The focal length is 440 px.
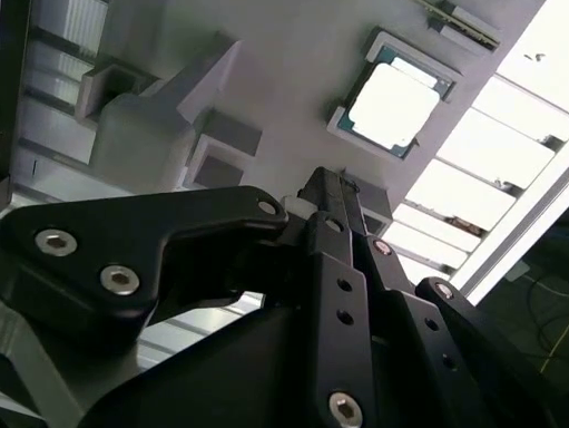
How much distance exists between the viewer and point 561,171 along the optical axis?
0.293 metres

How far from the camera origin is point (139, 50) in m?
0.267

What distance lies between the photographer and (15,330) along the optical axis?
0.238 ft

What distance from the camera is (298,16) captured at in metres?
0.249

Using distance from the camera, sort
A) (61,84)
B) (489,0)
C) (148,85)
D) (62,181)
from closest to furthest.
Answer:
(489,0) < (148,85) < (61,84) < (62,181)

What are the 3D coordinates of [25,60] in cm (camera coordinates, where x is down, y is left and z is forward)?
(-9.1, 15.4, 26.5)

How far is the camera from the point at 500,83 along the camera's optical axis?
0.266 metres

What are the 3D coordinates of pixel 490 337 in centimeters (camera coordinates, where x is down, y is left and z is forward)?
(2.9, -4.9, 10.3)

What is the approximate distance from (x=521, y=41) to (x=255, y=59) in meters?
0.157

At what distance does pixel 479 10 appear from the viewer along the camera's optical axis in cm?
23.9

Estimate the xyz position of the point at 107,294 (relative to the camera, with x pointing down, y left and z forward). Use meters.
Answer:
(0.012, 0.027, 0.068)

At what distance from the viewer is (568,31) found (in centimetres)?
24.9

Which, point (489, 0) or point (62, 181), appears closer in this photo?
point (489, 0)

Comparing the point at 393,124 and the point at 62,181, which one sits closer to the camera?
the point at 393,124

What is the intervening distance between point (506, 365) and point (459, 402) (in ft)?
0.097

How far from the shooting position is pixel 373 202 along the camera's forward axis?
0.919 feet

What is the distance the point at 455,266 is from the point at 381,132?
0.462 ft

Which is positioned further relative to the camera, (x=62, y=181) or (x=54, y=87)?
(x=62, y=181)

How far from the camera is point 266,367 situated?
7.3 centimetres

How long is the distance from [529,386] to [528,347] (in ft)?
5.645

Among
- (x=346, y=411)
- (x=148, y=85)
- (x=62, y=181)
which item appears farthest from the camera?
(x=62, y=181)

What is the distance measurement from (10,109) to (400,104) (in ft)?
0.788

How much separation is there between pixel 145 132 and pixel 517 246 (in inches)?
11.49
